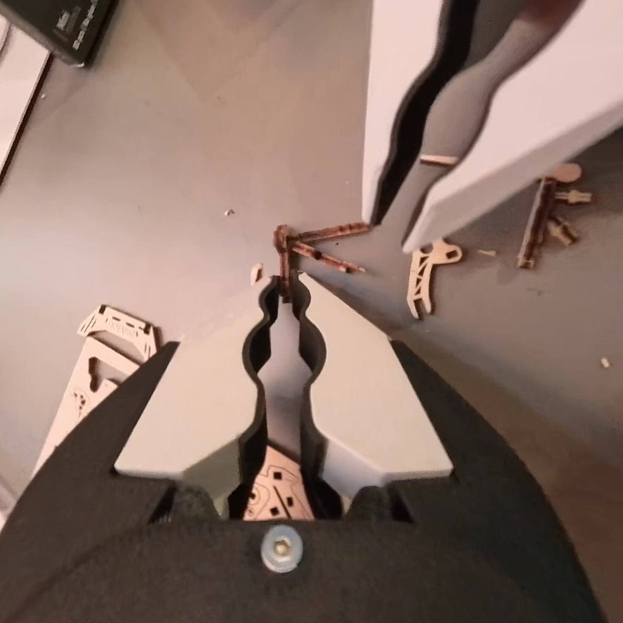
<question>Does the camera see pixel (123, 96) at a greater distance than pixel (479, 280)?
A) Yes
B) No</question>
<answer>A</answer>
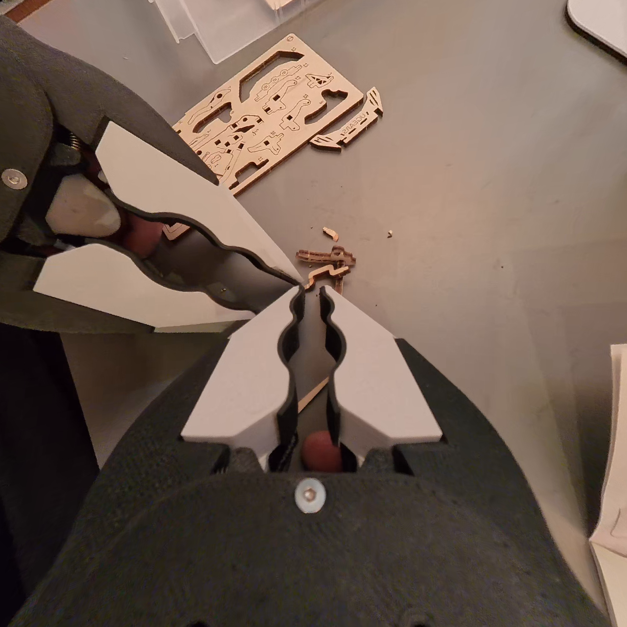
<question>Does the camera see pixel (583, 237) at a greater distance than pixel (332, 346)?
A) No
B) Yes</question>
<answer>B</answer>
